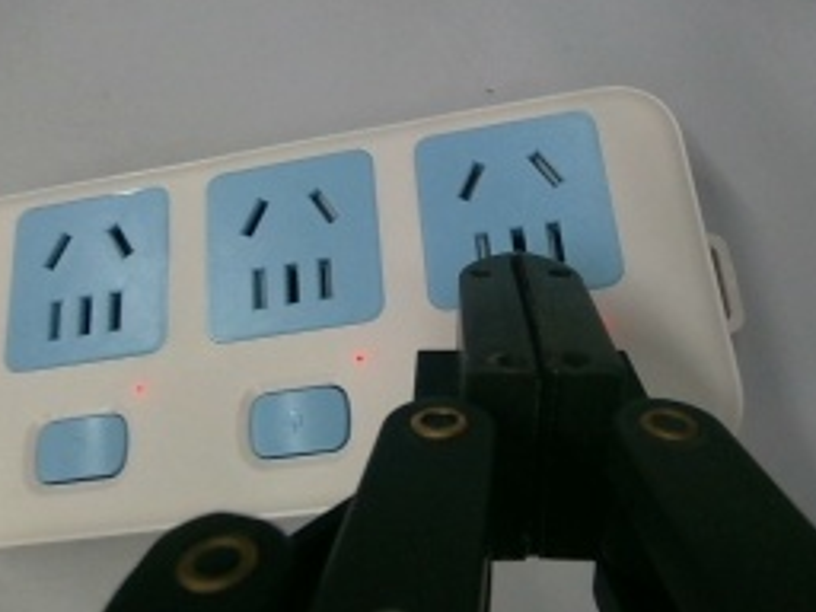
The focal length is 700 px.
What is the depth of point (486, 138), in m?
0.13
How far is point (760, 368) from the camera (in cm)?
13.7
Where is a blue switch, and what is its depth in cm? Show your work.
Location: (84, 441)
Endpoints: (81, 419), (81, 479)
Apparent size = 479 - 419 = 60 px
Actual size ~ 1.1 cm
Depth = focal length * actual size / apparent size = 700 * 1.1 / 60 = 12.8 cm
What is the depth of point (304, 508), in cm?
11.6
